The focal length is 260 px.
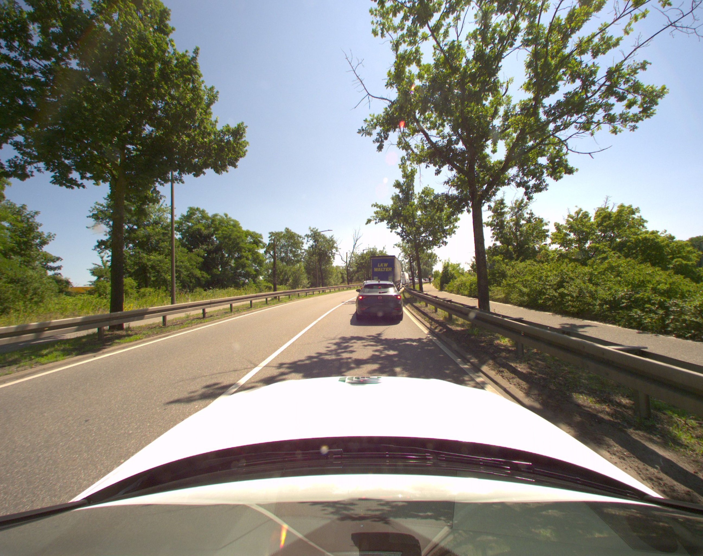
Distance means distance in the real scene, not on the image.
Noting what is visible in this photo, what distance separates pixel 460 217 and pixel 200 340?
8512 mm

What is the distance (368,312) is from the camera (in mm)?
8935

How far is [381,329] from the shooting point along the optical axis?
7.89 m

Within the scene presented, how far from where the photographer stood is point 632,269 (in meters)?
7.10

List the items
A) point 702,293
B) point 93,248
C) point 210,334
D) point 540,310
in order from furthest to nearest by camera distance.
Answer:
point 93,248 → point 540,310 → point 210,334 → point 702,293

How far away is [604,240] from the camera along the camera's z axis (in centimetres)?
1030

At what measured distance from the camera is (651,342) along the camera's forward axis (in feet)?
16.2

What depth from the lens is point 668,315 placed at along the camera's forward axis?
17.8 feet

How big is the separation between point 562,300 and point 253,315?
11614mm

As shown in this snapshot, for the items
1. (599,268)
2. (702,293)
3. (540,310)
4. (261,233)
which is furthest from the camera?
(261,233)

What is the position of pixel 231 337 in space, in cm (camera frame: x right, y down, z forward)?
(-335, 161, 707)

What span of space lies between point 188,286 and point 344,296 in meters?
20.8

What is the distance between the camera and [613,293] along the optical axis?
6787mm

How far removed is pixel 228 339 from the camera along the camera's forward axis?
268 inches

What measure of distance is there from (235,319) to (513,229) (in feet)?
57.4

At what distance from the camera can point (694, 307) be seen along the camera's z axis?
5176 mm

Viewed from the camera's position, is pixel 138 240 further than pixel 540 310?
Yes

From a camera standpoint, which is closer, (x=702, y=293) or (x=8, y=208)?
(x=702, y=293)

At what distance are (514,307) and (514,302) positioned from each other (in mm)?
1204

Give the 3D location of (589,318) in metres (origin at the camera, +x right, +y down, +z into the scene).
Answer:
(6.58, 1.17, 7.41)

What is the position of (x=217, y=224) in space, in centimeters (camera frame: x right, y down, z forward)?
(-1956, -720, 3690)

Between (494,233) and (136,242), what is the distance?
31.7 m

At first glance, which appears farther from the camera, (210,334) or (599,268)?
(599,268)
